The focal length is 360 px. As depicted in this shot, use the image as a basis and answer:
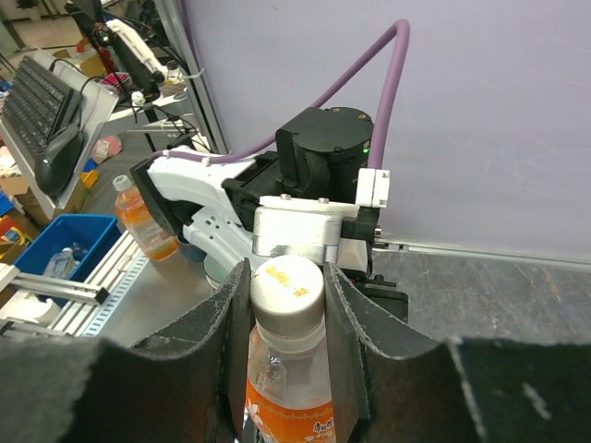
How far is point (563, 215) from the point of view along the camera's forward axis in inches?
25.17

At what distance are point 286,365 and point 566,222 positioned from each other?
708 mm

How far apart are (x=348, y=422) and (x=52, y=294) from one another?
905 mm

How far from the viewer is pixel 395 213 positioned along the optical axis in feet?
2.470

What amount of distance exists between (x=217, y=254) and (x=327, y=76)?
337 mm

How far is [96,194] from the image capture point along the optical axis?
249.5 centimetres

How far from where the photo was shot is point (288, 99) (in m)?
0.639

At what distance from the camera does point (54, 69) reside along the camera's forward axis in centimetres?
61.3

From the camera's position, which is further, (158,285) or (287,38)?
(158,285)

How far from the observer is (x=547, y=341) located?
55.0cm

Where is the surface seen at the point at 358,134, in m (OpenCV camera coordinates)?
(0.043, -0.058, 0.239)

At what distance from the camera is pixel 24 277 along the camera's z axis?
0.823m

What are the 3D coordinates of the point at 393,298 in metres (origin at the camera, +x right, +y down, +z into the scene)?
(0.055, 0.042, 0.200)

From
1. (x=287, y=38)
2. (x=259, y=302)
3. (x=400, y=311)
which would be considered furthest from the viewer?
(x=287, y=38)

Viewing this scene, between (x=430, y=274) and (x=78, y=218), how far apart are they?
149.6 centimetres

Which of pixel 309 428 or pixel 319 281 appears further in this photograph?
pixel 309 428

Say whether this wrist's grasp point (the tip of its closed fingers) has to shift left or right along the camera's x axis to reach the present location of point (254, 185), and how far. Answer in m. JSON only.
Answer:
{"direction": "left", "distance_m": 0.034}

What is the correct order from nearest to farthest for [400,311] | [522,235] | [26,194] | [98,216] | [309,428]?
[309,428] < [400,311] < [522,235] < [98,216] < [26,194]

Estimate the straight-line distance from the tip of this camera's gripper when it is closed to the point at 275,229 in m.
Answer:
0.028

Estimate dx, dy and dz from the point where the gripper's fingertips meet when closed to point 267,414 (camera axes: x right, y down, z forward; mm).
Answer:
(-10, 65, 11)

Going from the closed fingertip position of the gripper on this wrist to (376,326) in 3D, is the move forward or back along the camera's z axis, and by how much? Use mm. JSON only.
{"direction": "back", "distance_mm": 65}

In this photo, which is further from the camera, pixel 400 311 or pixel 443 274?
pixel 443 274

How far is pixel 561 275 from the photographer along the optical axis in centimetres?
62.4

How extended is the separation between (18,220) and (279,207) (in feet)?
8.398

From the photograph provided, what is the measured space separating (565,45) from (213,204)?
1.625 feet

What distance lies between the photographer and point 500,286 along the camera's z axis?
630 mm

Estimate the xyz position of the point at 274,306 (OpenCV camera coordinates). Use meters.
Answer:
(-0.007, 0.030, 0.128)
